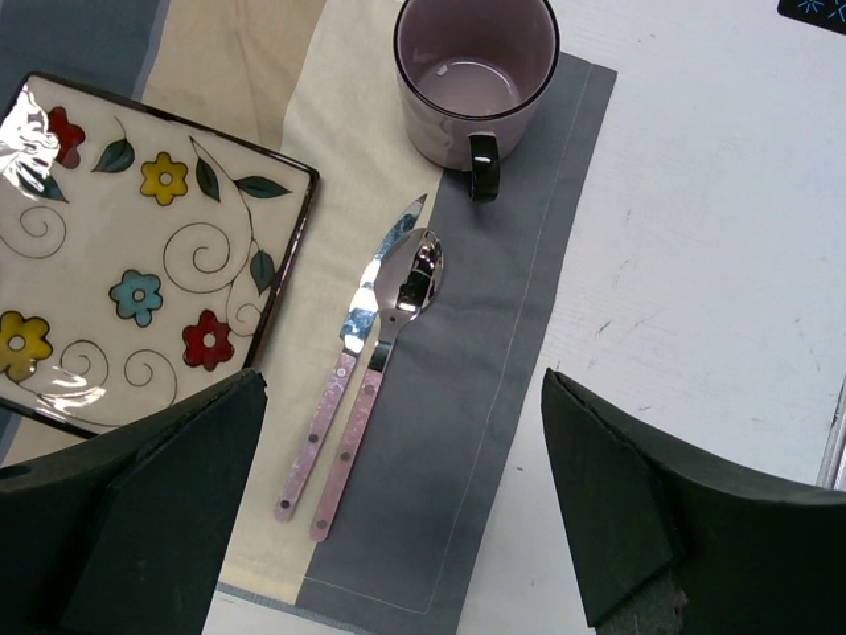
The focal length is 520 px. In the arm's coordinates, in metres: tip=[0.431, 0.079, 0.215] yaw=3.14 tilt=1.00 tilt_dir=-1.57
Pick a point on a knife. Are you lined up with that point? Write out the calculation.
Knife: at (312, 450)
Spot straight below the gripper: (415, 384)
Gap right in the picture ≈ -0.066 m
Gap up in the picture ≈ -0.043 m
Picture right, in the arm's axes = (cos(yaw), sin(yaw)) = (cos(3.14), sin(3.14)) = (-1.000, 0.002)
Picture up, in the arm's axes = (-sin(yaw), cos(yaw)) = (-0.002, -1.000)
Move = gap right × picture right + gap up × picture up = -0.066 × (-1.000, 0.002) + (-0.043) × (-0.002, -1.000) = (0.066, 0.043) m
New position = tip + move = (0.431, 0.079) + (0.066, 0.043) = (0.497, 0.122) m
Distance to move = √(0.066² + 0.043²) = 0.079 m
Lined up (within 0.02 m)? 0.079 ≥ 0.02, so no
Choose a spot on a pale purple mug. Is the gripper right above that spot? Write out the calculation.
Pale purple mug: at (469, 73)
Spot straight below the gripper: (415, 384)
Gap right in the picture ≈ 0.036 m
Gap up in the picture ≈ 0.211 m
Picture right, in the arm's axes = (cos(yaw), sin(yaw)) = (cos(3.14), sin(3.14)) = (-1.000, 0.002)
Picture up, in the arm's axes = (-sin(yaw), cos(yaw)) = (-0.002, -1.000)
Move = gap right × picture right + gap up × picture up = 0.036 × (-1.000, 0.002) + 0.211 × (-0.002, -1.000) = (-0.036, -0.211) m
New position = tip + move = (0.431, 0.079) + (-0.036, -0.211) = (0.395, -0.132) m
Distance to move = √((-0.036)² + (-0.211)²) = 0.214 m
Lined up (within 0.02 m)? 0.214 ≥ 0.02, so no
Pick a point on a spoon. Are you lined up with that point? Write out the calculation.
Spoon: at (413, 278)
Spot straight below the gripper: (415, 384)
Gap right in the picture ≈ -0.002 m
Gap up in the picture ≈ 0.070 m
Picture right, in the arm's axes = (cos(yaw), sin(yaw)) = (cos(3.14), sin(3.14)) = (-1.000, 0.002)
Picture up, in the arm's axes = (-sin(yaw), cos(yaw)) = (-0.002, -1.000)
Move = gap right × picture right + gap up × picture up = -0.002 × (-1.000, 0.002) + 0.070 × (-0.002, -1.000) = (0.002, -0.070) m
New position = tip + move = (0.431, 0.079) + (0.002, -0.070) = (0.433, 0.009) m
Distance to move = √(0.002² + (-0.070)²) = 0.070 m
Lined up (within 0.02 m)? 0.070 ≥ 0.02, so no
